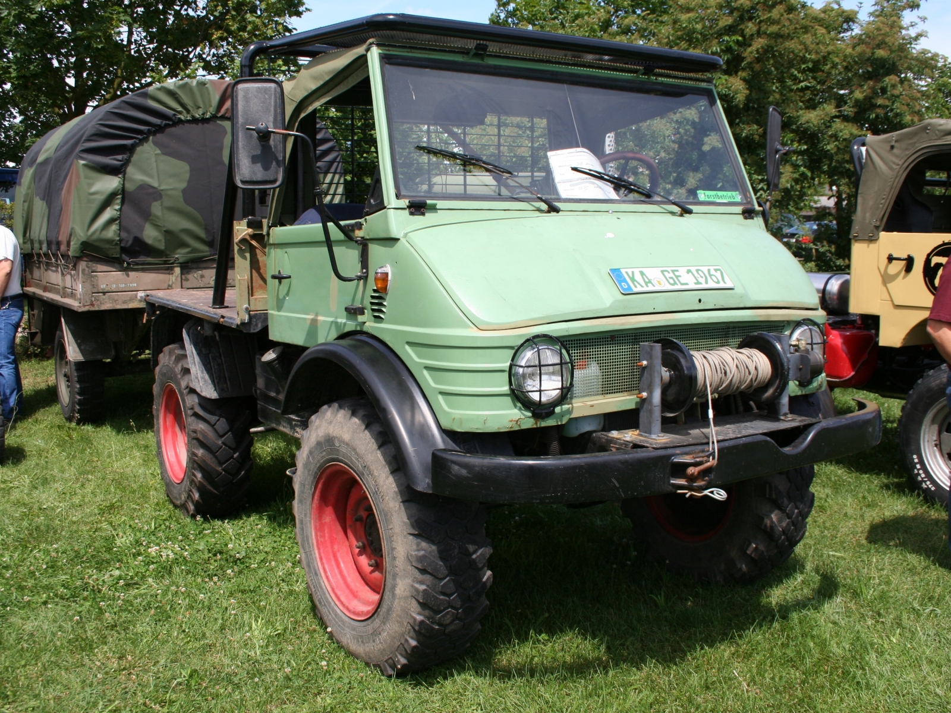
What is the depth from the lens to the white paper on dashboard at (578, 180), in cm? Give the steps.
Opposite edges: (547, 152), (619, 199)
Actual size parallel to the image plane ≈ 38.8 cm
Size in the image = √((619 - 547)² + (199 - 152)²) = 86 px
Focal length ≈ 820 px
Distance from the camera = focal length · actual size / size in the image = 820 · 38.8 / 86 = 370.0 cm
